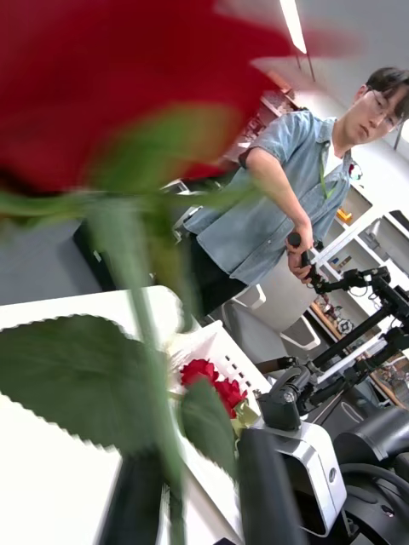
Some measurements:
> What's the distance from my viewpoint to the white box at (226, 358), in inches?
Looks like 31.1 inches.
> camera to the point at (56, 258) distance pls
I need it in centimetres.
200.2 centimetres.
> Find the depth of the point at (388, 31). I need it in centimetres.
The camera is 316.7 centimetres from the point at (388, 31).
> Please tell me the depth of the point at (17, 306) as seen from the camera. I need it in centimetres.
The camera is 56.3 centimetres from the point at (17, 306).
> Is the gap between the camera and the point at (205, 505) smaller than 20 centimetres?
No.
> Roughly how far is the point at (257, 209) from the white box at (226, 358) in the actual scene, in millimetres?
My estimate is 605 millimetres.
